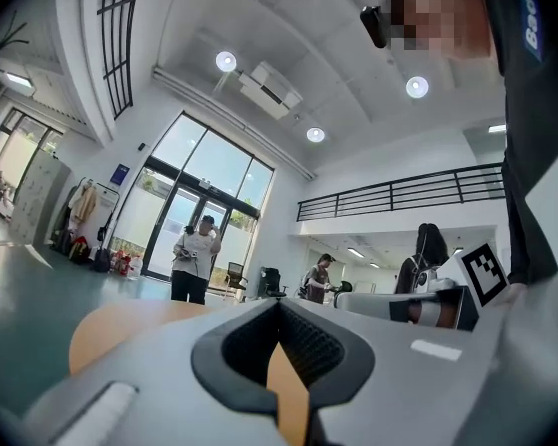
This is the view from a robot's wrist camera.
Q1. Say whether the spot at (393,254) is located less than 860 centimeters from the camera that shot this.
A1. Yes.

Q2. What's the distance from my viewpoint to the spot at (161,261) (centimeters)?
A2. Depth: 279.1 centimeters.

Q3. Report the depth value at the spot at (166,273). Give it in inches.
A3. Looks like 111.2 inches.

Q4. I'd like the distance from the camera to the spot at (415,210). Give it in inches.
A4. About 90.6 inches.

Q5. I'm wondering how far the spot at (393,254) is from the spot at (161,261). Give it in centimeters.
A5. Around 630.9 centimeters, point to point.

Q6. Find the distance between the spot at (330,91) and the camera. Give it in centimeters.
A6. 297.2 centimeters or so.

